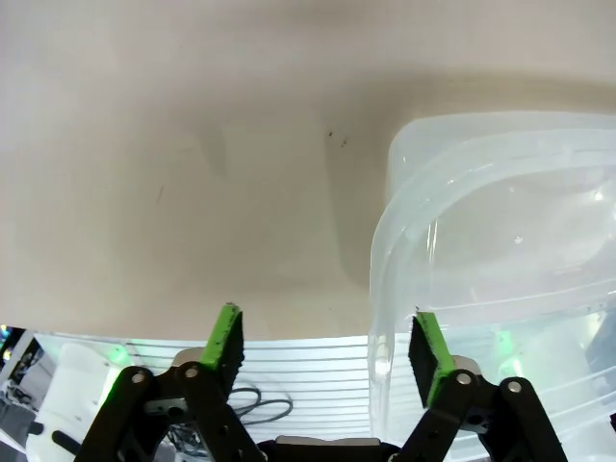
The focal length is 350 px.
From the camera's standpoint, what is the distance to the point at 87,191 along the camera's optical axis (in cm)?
18.9

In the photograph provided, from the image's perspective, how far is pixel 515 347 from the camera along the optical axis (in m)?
0.455

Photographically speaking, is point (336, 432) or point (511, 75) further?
point (336, 432)

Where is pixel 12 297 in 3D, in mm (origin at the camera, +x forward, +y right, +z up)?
(255, -297, -62)

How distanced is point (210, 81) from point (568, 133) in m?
0.200

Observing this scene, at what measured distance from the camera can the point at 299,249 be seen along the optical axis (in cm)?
20.9

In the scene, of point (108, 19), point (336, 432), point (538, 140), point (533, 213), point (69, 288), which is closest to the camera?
point (108, 19)

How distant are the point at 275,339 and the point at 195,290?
7.1cm

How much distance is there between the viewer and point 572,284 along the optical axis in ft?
0.727

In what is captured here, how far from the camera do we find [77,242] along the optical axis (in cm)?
21.1

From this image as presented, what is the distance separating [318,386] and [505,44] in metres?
0.532

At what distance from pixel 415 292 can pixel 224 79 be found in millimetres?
175

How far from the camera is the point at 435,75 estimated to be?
0.149 m

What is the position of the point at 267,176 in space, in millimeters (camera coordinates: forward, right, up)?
(183, -22, 32)

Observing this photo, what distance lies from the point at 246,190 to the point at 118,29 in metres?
0.113

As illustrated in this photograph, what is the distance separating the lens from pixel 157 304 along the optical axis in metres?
0.240

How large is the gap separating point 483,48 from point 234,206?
0.158m

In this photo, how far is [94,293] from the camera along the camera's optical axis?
23.8cm

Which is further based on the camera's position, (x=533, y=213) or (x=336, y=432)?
(x=336, y=432)

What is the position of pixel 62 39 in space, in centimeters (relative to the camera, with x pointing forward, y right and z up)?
(13.5, -13.6, 10.8)

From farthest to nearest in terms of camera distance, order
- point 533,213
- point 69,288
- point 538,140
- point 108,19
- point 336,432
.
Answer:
1. point 336,432
2. point 69,288
3. point 533,213
4. point 538,140
5. point 108,19

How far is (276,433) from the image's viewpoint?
0.642 m

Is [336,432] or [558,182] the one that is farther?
[336,432]
